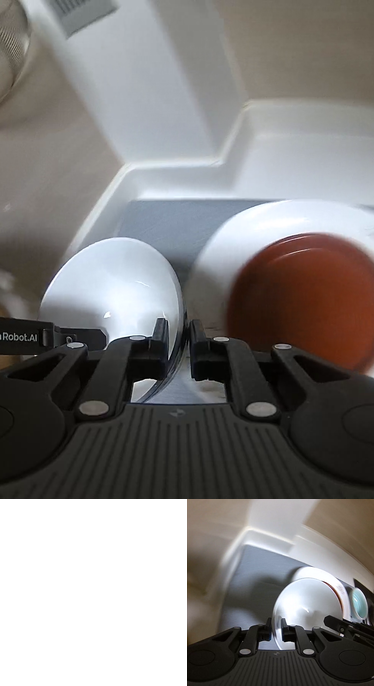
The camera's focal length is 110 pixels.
d(the spot at (x=306, y=592), the white bowl at pixel (x=307, y=605)): 28 mm.
further back: the white bowl at pixel (x=307, y=605) or the grey mat at pixel (x=261, y=570): The grey mat.
depth difference (the spot at (x=320, y=537) farther than the spot at (x=212, y=625)): 200 mm.
distance camera to the spot at (x=272, y=544): 297 mm.
depth to the spot at (x=299, y=648): 64 mm.
range offset the spot at (x=306, y=592) behind the spot at (x=266, y=676): 127 mm.
depth of the spot at (x=317, y=630): 91 mm.
straight-line distance the grey mat at pixel (x=261, y=570) to the spot at (x=320, y=537): 299 mm.
